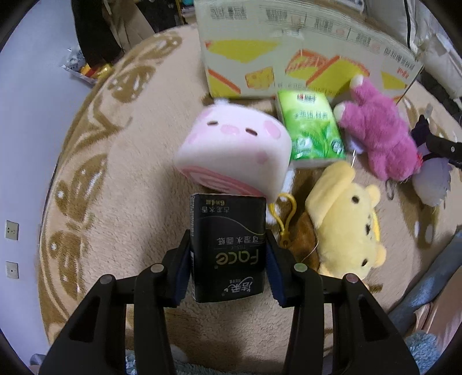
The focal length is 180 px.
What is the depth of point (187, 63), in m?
0.214
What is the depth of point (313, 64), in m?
0.119
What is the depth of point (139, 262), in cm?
13.2
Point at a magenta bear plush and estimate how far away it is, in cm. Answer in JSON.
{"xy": [372, 119], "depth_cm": 11.0}
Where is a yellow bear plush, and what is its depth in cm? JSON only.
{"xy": [339, 206], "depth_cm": 10.5}
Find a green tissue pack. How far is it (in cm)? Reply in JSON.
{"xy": [305, 112], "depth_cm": 13.7}
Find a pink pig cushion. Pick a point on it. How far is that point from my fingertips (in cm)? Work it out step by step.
Where the fingertips would meet: at (228, 234), depth ≈ 13.1 cm
Pink pig cushion: at (236, 148), depth ≈ 10.2 cm
Ahead = object depth - fingertip depth = 10.2 - 13.1 = -2.9 cm
Right of the fingertips ≈ 0.5 cm
Down from the fingertips ≈ -5.7 cm
Straight-line distance = √(ahead² + right² + down²) = √((-2.9)² + 0.5² + (-5.7)²) = 6.4 cm
